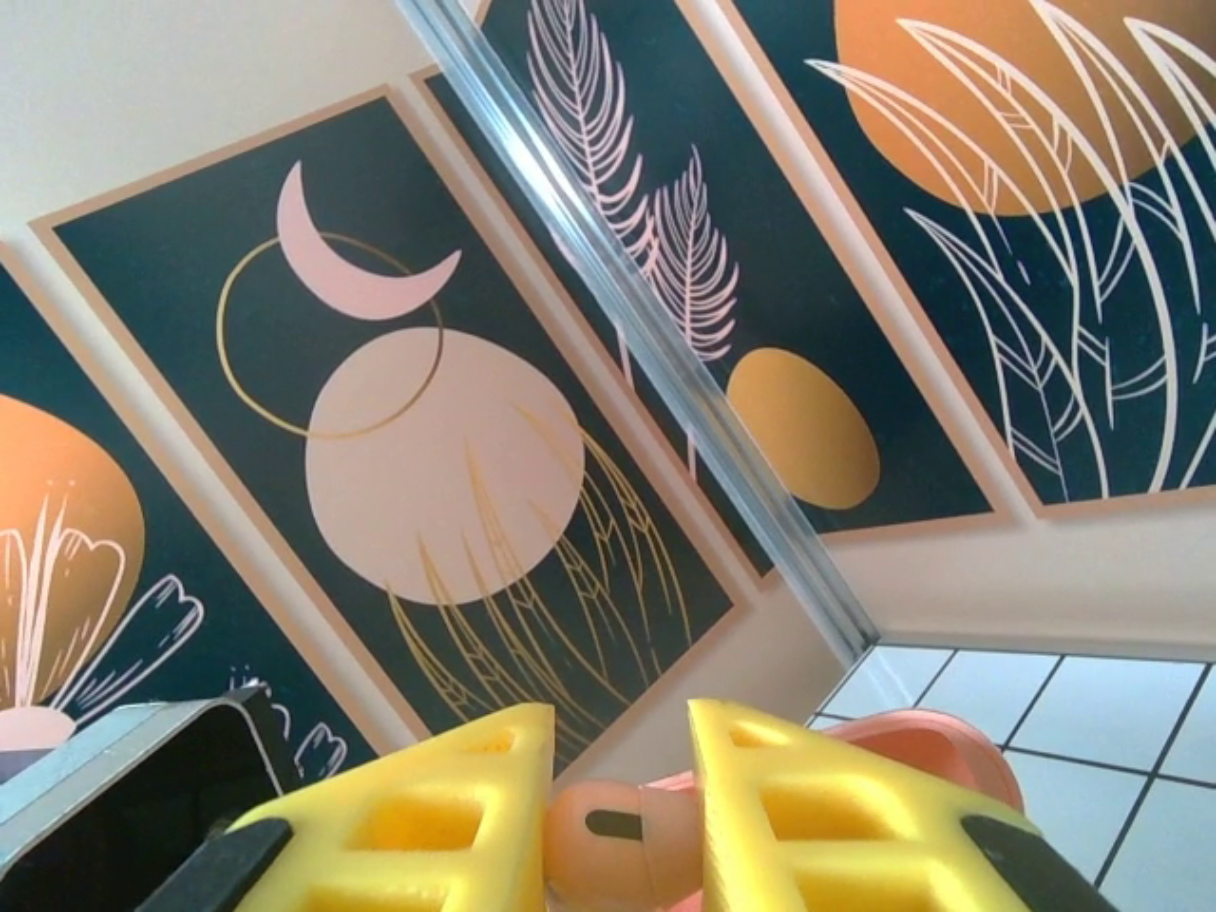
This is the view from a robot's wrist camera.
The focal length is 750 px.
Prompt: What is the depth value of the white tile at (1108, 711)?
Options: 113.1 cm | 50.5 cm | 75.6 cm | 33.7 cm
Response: 50.5 cm

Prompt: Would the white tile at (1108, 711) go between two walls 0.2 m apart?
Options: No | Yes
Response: Yes

